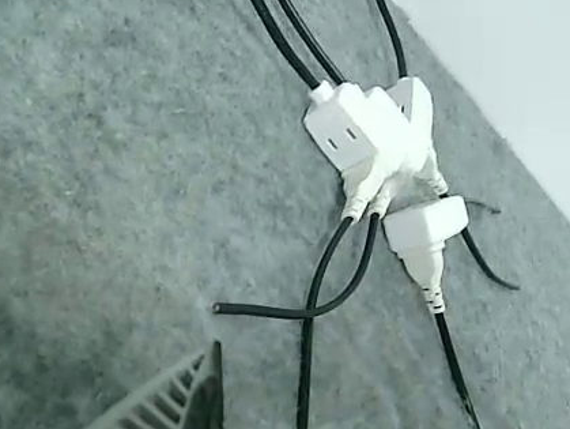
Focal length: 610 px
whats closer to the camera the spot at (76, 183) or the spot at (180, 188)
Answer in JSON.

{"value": "spot at (76, 183)"}

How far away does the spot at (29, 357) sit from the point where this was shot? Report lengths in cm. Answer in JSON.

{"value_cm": 16.6}

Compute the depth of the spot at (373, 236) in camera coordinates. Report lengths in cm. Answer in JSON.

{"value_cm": 30.5}

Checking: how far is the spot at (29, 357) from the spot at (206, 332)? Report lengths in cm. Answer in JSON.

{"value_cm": 6.5}

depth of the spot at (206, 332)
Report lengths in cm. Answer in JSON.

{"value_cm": 21.6}

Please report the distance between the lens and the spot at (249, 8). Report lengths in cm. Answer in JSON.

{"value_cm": 31.2}

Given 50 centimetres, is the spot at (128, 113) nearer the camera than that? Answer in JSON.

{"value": true}

